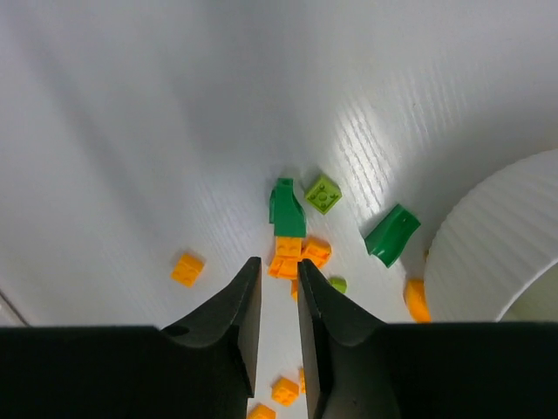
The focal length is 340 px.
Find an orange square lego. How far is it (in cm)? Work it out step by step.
Pixel: (187, 271)
Opposite edges: (180, 282), (195, 257)
Span in the image = √((195 - 180)² + (282 - 257)²) = 29 px
True span ≈ 1.9 cm
Depth = focal length · true span / span in the image = 340 · 1.9 / 29 = 22.3 cm
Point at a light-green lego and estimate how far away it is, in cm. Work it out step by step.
Pixel: (324, 194)
Opposite edges: (313, 205), (333, 183)
Span in the image = √((333 - 313)² + (205 - 183)²) = 30 px
True span ≈ 1.7 cm
Depth = focal length · true span / span in the image = 340 · 1.7 / 30 = 19.3 cm
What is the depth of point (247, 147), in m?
0.200
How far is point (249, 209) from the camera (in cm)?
21.5
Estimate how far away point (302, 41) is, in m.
0.177
